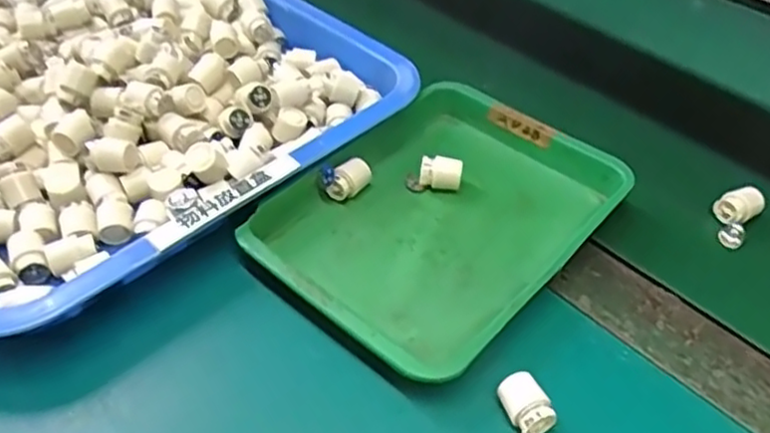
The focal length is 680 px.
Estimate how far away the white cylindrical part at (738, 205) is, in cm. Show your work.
Endpoints: (712, 205), (765, 205)
True span: about 3.5 cm
Span in the image = 765 - 712 = 53 px
Distance from the camera = focal length * true span / span in the image = 680 * 3.5 / 53 = 44.9 cm
